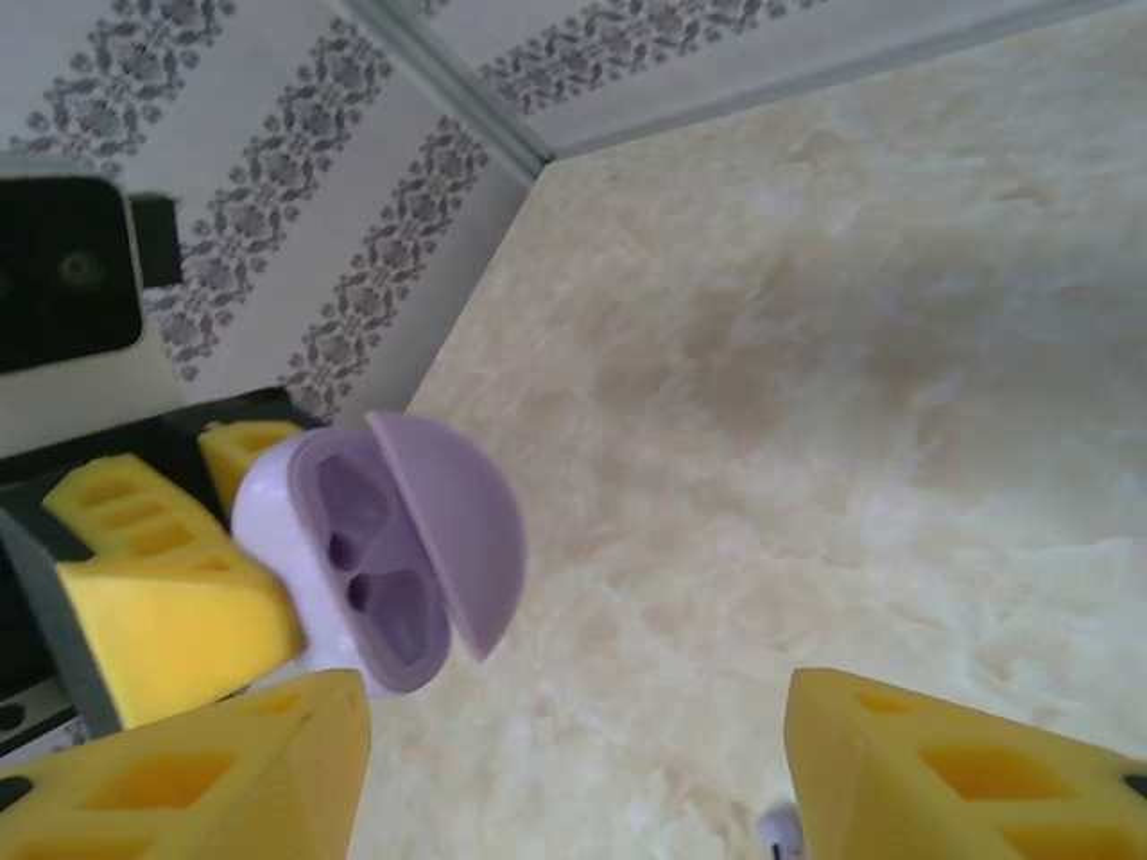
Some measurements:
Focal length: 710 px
- the lid z distance from camera: 123 mm
- the lid measured length: 40 mm
